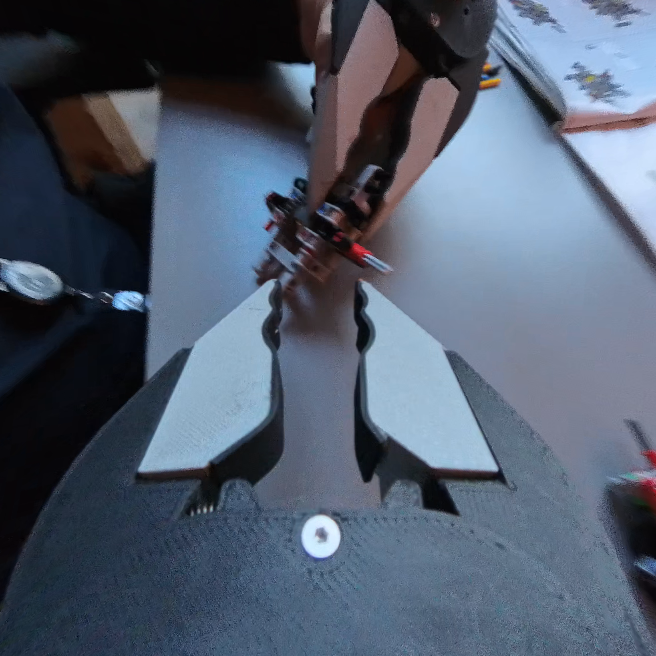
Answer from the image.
the lanyard reel near (31,282) depth (from camera) ... 18.4 cm
real distance the point at (569,372) to the assembly near (309,234) ... 17.1 cm
the assembly near (309,234) observed depth ... 16.4 cm
